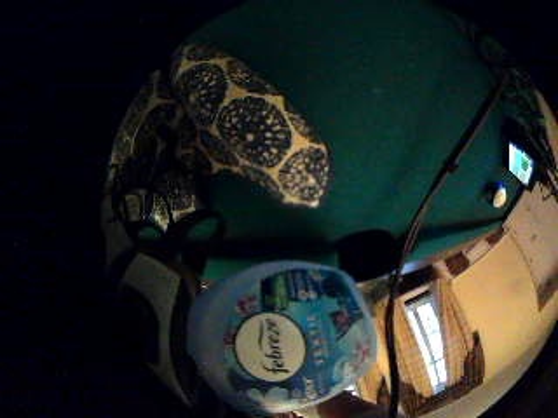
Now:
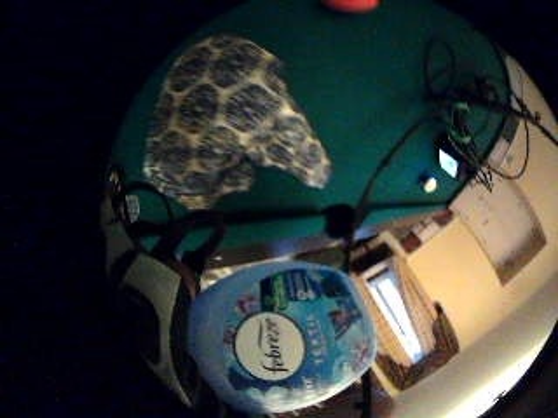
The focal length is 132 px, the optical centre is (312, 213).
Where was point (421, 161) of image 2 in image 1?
[487, 164]
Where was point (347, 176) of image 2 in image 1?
[385, 189]
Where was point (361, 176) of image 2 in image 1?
[409, 188]
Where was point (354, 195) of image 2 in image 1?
[398, 220]
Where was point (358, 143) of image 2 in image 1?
[397, 124]
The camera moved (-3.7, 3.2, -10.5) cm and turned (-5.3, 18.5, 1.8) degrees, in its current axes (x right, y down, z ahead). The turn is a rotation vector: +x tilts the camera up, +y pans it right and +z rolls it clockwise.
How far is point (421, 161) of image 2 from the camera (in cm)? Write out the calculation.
Match in image 1: (487, 164)
Lens distortion: too large to triangulate
Estimated depth ≈ 28.8 cm
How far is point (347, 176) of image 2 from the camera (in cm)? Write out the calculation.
Match in image 1: (385, 189)
Lens distortion: too large to triangulate
Estimated depth ≈ 25.6 cm
